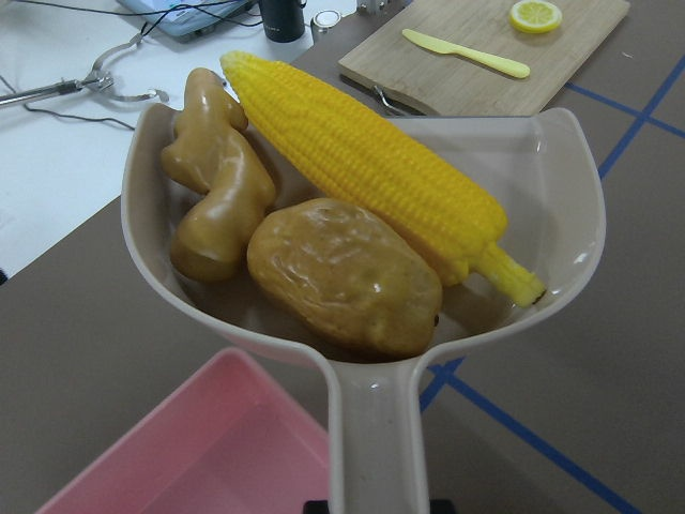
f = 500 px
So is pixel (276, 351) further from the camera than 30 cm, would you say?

Nope.

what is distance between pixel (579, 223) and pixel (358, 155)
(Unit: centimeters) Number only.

10.5

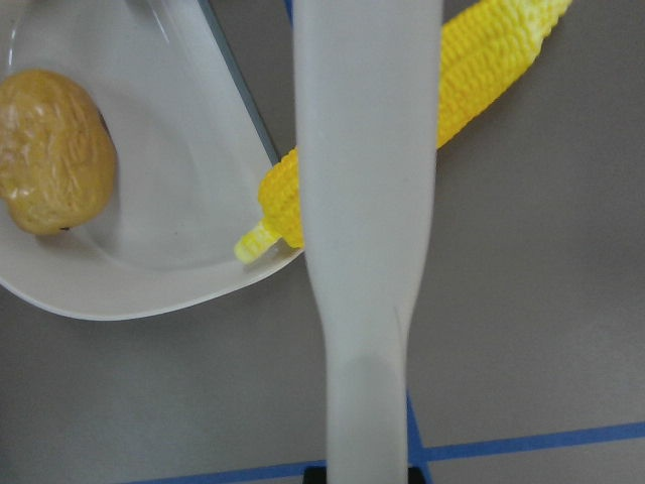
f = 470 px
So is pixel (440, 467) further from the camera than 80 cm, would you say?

Nope.

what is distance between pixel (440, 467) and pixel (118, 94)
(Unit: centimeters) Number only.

30.9

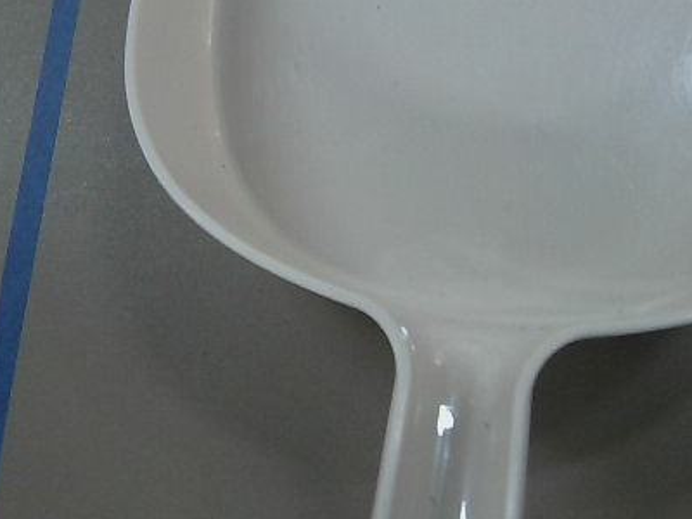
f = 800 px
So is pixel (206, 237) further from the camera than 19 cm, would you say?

Yep.

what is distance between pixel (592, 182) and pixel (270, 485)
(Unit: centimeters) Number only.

13.5

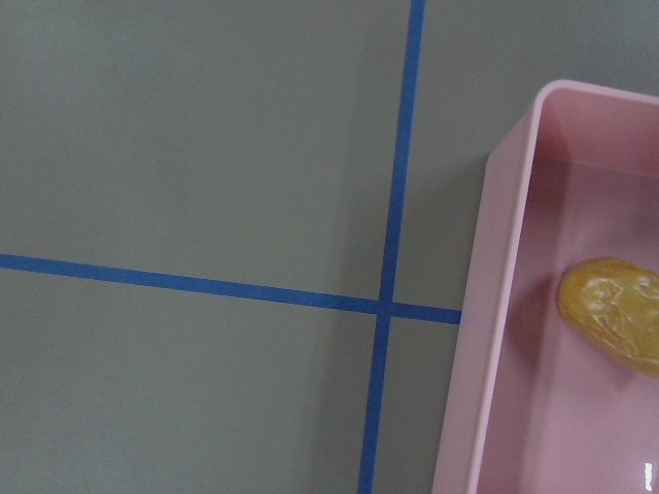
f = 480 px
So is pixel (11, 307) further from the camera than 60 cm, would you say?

Nope.

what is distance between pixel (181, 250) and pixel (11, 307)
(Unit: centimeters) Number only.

12.9

